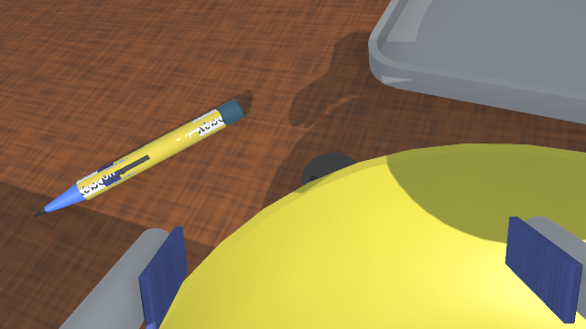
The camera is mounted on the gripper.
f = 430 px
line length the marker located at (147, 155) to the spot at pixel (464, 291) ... 15.7 centimeters.
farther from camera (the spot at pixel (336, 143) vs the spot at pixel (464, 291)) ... The spot at pixel (336, 143).
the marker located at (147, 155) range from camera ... 21.6 centimeters.
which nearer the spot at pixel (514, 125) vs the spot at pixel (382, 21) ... The spot at pixel (514, 125).
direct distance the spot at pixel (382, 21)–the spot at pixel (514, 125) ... 9.1 centimeters.
